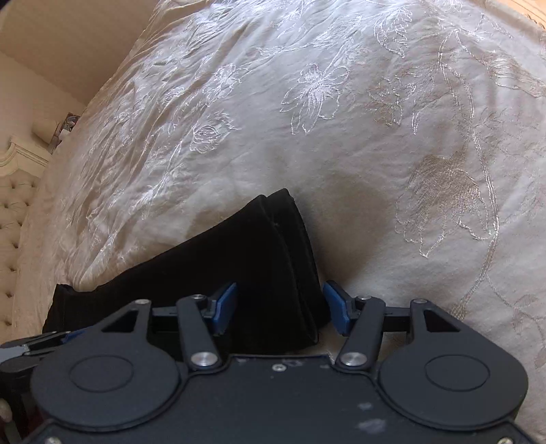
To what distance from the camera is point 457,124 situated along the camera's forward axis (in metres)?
0.104

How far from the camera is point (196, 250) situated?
16.9 centimetres

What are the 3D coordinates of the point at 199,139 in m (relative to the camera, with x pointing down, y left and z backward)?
(-0.096, 0.092, -0.265)

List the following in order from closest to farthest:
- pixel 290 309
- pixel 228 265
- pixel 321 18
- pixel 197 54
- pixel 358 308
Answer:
pixel 358 308, pixel 290 309, pixel 228 265, pixel 321 18, pixel 197 54

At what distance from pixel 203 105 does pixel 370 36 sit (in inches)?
8.54

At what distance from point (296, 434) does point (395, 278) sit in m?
0.091

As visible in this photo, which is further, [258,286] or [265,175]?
[265,175]

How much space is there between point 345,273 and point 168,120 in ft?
1.116

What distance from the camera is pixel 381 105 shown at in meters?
0.140

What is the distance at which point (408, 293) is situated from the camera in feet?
0.337

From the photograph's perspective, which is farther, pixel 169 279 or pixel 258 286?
pixel 169 279

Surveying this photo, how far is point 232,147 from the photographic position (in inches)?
8.91

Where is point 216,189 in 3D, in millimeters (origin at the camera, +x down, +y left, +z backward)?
(-31, 56, -217)

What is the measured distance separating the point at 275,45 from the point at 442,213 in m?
0.283

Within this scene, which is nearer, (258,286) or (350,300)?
(350,300)

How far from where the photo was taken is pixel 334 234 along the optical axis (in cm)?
14.0

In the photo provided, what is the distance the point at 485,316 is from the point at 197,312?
0.378 feet

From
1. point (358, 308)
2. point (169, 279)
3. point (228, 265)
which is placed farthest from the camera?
point (169, 279)

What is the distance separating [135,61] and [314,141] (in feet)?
3.566

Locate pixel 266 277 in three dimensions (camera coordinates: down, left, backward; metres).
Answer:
(0.028, 0.008, -0.138)

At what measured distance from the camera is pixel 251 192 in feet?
0.628

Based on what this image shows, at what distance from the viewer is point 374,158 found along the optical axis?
0.135 m

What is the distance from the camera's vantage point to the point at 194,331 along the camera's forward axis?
0.069 meters
